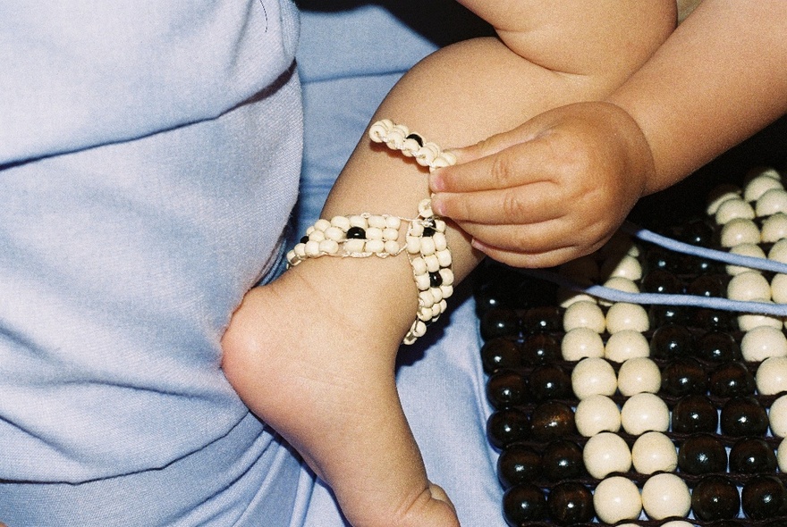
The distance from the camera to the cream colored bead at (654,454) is 43.9 centimeters.
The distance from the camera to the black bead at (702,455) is 43.3 centimeters.
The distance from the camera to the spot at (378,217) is 41.7 centimeters.
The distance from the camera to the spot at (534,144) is 40.0 centimeters.
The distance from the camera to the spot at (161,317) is 37.7 centimeters.
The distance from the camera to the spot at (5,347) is 36.3 centimeters.
